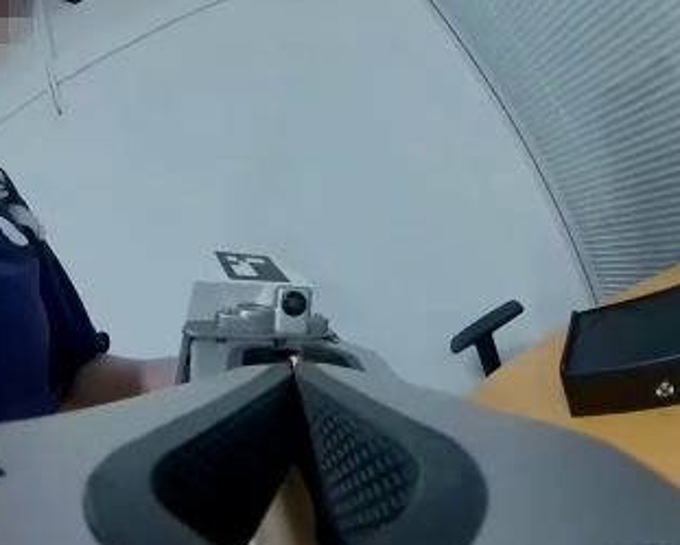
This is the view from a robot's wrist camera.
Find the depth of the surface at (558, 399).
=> 0.443 m, roughly.
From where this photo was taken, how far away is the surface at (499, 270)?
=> About 1.137 m from the camera.
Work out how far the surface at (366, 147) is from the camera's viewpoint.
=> Its depth is about 1.075 m.
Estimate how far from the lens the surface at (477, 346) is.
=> About 1.063 m.
